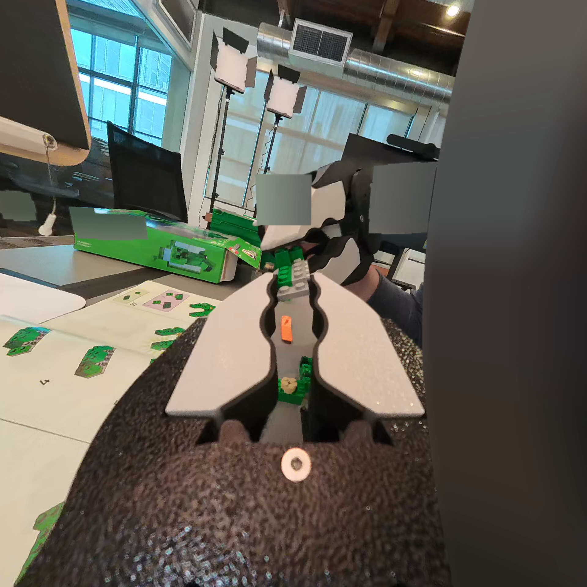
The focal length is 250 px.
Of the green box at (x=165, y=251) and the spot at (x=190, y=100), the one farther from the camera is the spot at (x=190, y=100).
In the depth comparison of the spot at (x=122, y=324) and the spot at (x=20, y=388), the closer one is the spot at (x=20, y=388).
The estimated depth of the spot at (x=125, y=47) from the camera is 3.834 m.
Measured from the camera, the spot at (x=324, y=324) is 0.093 m away.
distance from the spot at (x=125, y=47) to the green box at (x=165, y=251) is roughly 5.571 m
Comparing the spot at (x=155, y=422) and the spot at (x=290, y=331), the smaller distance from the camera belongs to the spot at (x=155, y=422).
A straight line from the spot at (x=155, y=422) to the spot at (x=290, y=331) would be 0.317 m long.
